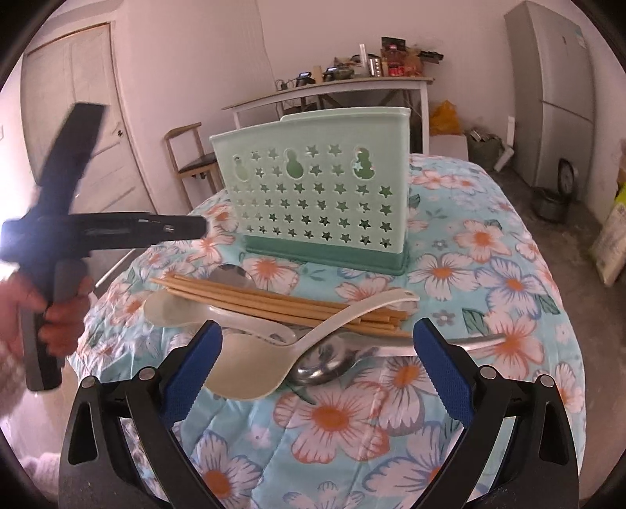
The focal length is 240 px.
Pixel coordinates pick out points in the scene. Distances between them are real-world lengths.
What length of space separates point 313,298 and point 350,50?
7.972 feet

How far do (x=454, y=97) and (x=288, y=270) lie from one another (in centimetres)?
220.6

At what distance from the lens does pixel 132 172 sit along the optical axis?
4.183 feet

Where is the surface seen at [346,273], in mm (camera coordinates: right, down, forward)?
(20, 12, 180)

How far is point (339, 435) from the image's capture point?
8.7cm

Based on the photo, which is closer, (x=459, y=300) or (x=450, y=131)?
(x=459, y=300)

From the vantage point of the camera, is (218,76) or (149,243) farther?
(218,76)

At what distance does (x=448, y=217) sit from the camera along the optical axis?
0.708 ft

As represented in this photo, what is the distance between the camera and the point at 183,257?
0.235 meters

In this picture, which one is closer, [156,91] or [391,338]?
[391,338]

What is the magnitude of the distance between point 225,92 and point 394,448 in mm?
2290

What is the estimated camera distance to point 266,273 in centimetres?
19.4

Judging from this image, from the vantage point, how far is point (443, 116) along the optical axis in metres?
1.480

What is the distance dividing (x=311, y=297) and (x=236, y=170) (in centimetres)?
10.9

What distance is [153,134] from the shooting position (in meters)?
1.210

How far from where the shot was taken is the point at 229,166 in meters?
0.165

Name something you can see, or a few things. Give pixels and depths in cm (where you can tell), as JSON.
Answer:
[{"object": "green utensil holder", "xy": [316, 195]}, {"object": "floral tablecloth", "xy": [344, 423], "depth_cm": 9.2}]

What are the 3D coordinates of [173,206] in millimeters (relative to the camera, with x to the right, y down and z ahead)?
(-1079, -372, 1517)
